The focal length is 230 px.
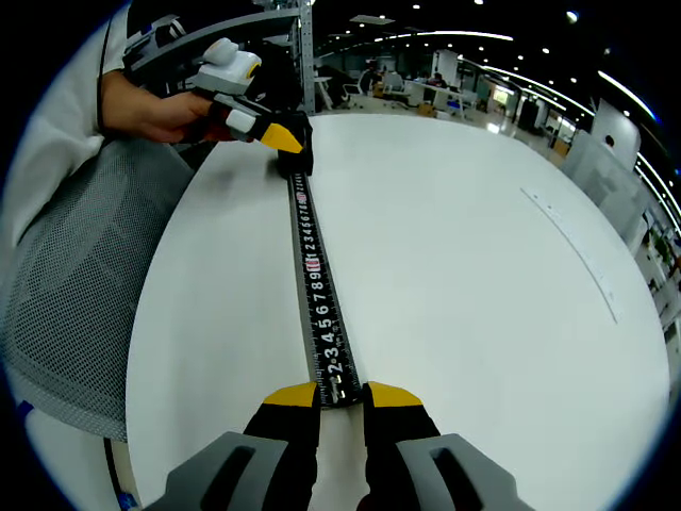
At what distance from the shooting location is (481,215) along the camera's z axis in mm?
224

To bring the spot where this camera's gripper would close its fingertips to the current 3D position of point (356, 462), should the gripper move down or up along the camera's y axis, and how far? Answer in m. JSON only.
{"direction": "down", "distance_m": 0.048}

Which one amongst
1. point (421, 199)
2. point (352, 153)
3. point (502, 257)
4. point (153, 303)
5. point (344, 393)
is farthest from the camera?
point (352, 153)

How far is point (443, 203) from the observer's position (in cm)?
23.5

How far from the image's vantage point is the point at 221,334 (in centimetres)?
14.1

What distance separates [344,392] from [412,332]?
6.4 cm

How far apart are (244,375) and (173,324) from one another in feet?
0.264

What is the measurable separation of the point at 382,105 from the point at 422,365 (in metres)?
4.647

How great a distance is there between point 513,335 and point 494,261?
0.251 ft

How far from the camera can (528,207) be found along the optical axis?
0.807 feet

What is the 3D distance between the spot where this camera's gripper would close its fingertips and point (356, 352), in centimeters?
1.5

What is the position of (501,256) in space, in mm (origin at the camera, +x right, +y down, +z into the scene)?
(159, -14, 187)

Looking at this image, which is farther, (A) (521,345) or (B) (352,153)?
(B) (352,153)

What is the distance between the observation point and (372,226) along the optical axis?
210 millimetres

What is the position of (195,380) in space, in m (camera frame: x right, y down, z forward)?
(-0.104, 0.077, 0.119)

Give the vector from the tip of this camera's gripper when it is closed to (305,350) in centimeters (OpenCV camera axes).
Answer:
(-2.8, -1.0, 1.2)

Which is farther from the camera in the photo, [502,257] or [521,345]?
[502,257]

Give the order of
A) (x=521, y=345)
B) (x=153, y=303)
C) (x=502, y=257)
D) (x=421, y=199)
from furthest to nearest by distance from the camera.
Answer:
(x=421, y=199), (x=502, y=257), (x=153, y=303), (x=521, y=345)

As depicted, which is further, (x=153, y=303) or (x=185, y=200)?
(x=185, y=200)

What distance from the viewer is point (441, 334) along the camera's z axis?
143mm

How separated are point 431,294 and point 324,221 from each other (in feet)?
0.398

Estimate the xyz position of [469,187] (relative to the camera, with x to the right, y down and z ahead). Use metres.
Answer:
(0.175, -0.113, 0.263)

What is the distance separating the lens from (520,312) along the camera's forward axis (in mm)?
149

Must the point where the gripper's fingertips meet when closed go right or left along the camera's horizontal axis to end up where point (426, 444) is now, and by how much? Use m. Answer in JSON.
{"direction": "right", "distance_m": 0.021}

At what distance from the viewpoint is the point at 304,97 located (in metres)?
0.866

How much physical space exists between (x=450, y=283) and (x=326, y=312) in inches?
4.03

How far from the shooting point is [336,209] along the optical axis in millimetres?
231
